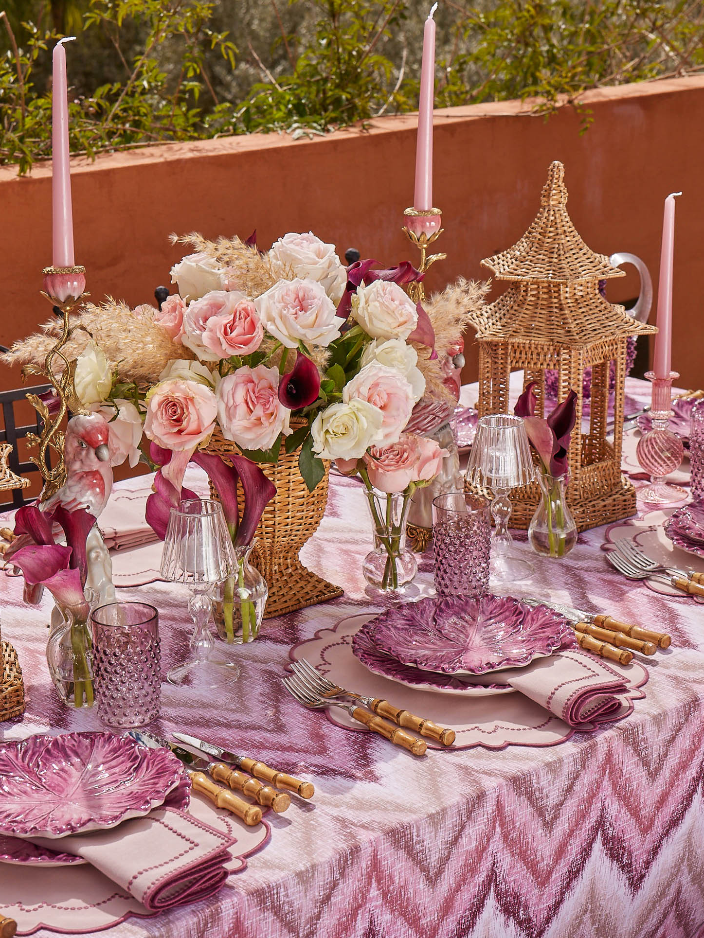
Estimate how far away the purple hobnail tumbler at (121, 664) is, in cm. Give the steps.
Edge pixels: (122, 601), (130, 728)
True size ≈ 12.8 cm
Size in pixels = sqrt((130 - 122)^2 + (728 - 601)^2) = 127 px
Focal length ≈ 1210 px
Depth = focal length * true size / size in pixels = 1210 * 12.8 / 127 = 122.0 cm
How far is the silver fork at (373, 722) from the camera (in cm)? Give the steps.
Edge pixels: (288, 677), (423, 755)
True size ≈ 16.0 cm
Size in pixels = sqrt((423 - 288)^2 + (755 - 677)^2) = 156 px
Depth = focal length * true size / size in pixels = 1210 * 16.0 / 156 = 124.1 cm
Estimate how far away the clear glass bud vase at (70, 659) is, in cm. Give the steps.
Edge pixels: (68, 614), (71, 706)
True size ≈ 9.8 cm
Size in pixels = sqrt((71 - 68)^2 + (706 - 614)^2) = 92 px
Depth = focal length * true size / size in pixels = 1210 * 9.8 / 92 = 128.9 cm
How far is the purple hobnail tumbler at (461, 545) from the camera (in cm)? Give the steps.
Edge pixels: (461, 492), (461, 596)
True size ≈ 12.5 cm
Size in pixels = 596 - 492 = 104 px
Depth = focal length * true size / size in pixels = 1210 * 12.5 / 104 = 145.4 cm
